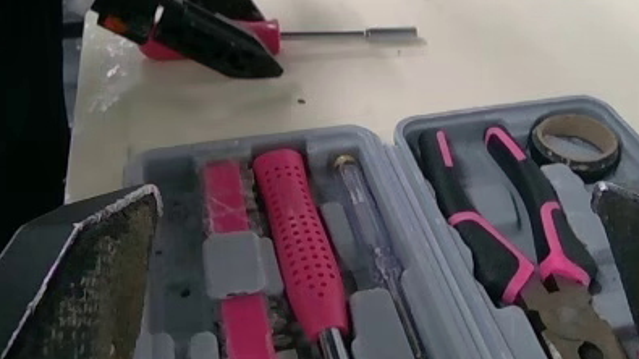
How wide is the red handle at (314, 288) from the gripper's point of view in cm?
2.1

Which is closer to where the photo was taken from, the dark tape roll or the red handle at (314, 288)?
red handle

